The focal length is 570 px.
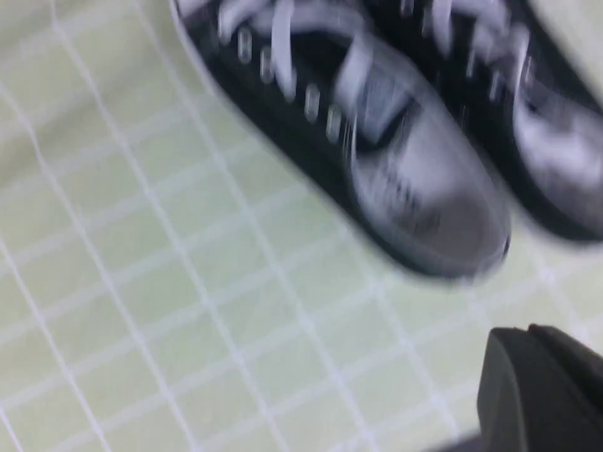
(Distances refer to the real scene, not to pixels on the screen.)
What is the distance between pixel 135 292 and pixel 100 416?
0.078 meters

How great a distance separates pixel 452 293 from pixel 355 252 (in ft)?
0.208

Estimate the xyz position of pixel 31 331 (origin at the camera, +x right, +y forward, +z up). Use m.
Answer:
(-0.167, 0.352, -0.066)

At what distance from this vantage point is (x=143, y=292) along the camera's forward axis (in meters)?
0.352

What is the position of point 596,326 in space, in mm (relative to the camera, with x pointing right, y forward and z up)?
(177, 340, -60)

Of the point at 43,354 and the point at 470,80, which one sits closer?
the point at 470,80

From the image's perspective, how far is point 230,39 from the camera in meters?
0.295

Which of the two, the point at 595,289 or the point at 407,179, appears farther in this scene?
the point at 595,289

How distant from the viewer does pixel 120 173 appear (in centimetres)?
35.9

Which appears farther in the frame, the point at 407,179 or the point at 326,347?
the point at 326,347

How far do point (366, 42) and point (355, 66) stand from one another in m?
0.017

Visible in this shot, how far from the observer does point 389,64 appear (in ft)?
0.925

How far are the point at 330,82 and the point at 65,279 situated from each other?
205mm

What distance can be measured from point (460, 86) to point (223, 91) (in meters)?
0.127

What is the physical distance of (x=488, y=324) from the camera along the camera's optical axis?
343 mm

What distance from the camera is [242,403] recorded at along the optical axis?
34.5 cm

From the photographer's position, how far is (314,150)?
0.938 feet

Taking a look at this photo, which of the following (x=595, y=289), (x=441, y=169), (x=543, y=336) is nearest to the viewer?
(x=543, y=336)

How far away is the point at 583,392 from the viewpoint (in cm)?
9.3

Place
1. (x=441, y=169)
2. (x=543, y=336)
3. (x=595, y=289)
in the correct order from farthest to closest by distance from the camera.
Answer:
(x=595, y=289)
(x=441, y=169)
(x=543, y=336)

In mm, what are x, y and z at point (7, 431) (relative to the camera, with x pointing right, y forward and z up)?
(-180, 347, -126)

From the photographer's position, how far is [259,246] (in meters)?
0.351

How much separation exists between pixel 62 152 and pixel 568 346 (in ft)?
1.090
